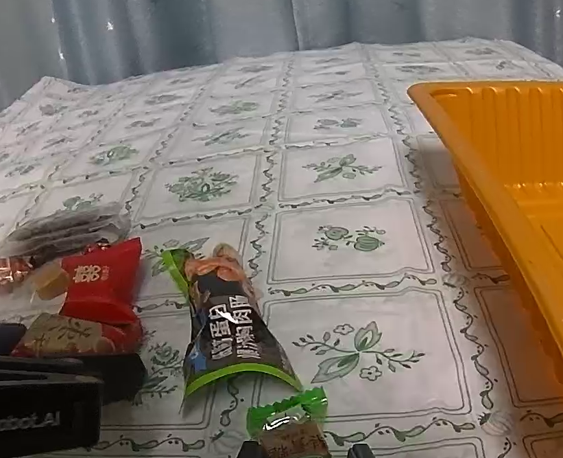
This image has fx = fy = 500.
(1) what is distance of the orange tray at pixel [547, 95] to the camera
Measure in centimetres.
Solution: ~29.1 cm
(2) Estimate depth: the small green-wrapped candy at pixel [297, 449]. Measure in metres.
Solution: ~0.139 m
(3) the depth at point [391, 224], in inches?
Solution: ~11.3 in
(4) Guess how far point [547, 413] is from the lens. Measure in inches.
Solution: ~6.4 in
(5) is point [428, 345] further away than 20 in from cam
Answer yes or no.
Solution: no
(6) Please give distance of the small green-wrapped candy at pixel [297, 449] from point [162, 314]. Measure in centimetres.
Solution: ~13.1 cm
